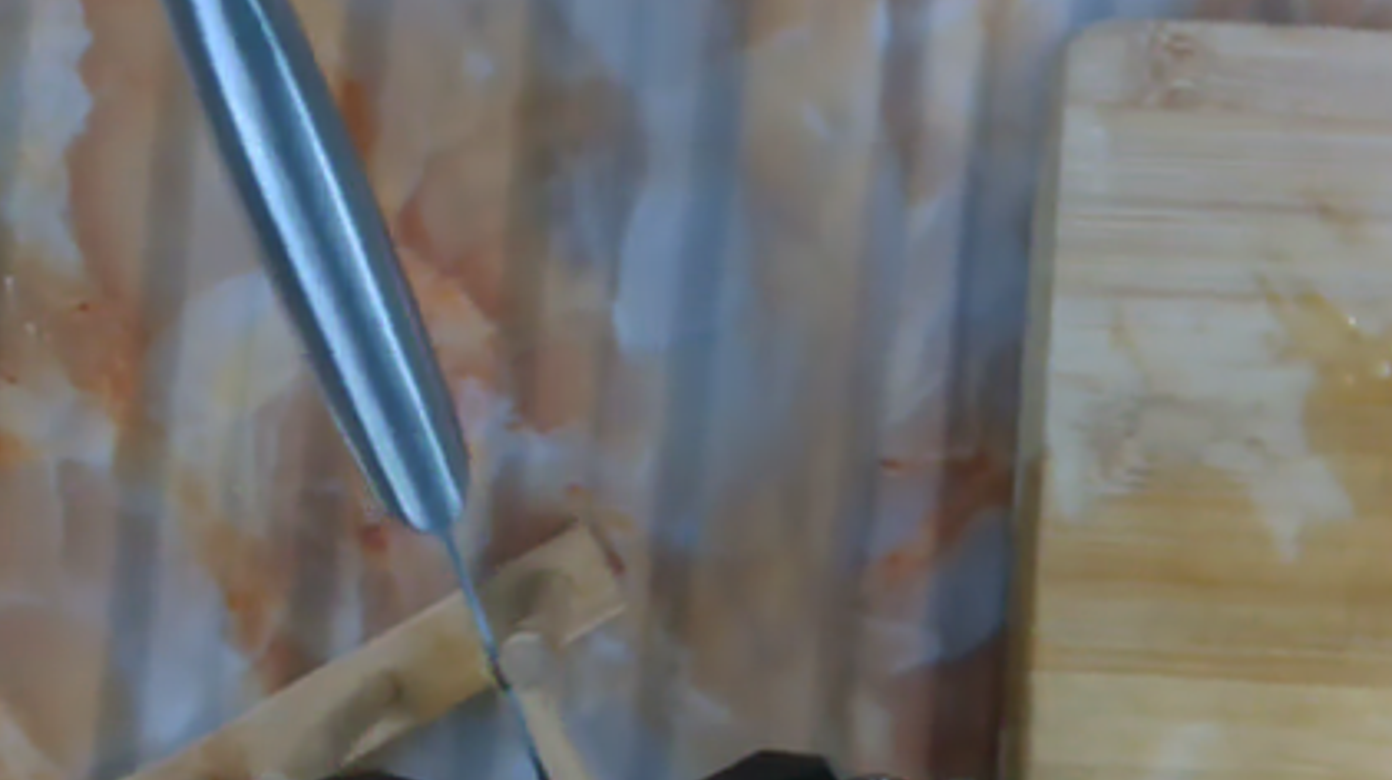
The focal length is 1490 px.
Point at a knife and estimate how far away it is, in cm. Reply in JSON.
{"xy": [315, 269], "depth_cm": 23.6}
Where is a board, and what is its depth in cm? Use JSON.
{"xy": [1324, 500], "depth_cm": 32.0}
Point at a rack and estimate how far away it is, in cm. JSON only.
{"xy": [282, 732], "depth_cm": 33.5}
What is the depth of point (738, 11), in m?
0.34
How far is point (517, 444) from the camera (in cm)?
33.8
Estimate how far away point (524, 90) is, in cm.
33.5
